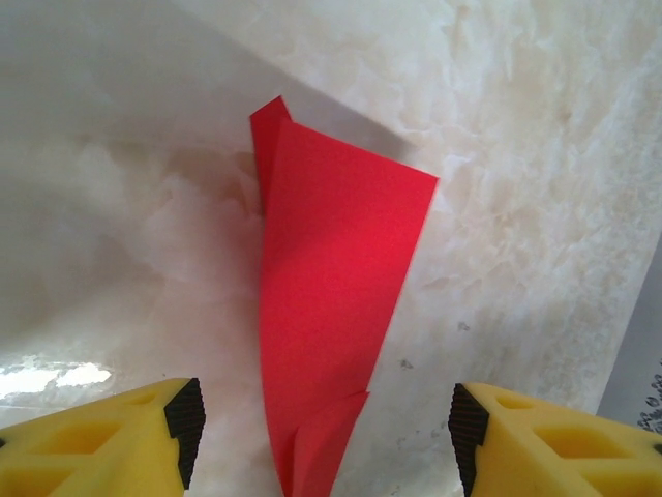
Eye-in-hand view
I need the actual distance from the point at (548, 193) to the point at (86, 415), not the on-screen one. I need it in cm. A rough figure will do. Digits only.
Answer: 29
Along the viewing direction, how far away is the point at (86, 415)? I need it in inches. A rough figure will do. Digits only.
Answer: 3
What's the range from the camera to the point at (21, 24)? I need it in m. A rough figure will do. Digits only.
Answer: 0.09
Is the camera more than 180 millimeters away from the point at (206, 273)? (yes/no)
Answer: No
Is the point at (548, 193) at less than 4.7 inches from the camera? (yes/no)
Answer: No
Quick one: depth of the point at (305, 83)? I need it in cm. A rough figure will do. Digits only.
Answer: 14
